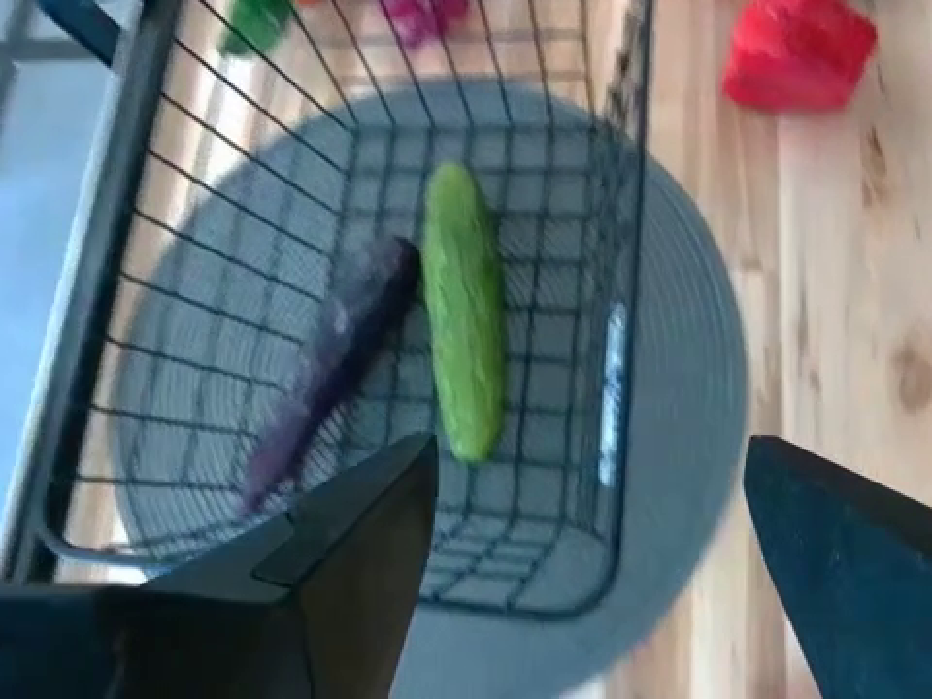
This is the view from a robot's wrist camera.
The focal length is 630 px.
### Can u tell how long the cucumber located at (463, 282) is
16.3 centimetres

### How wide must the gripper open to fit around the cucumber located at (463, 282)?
3.6 centimetres

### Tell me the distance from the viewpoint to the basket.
40.1 centimetres

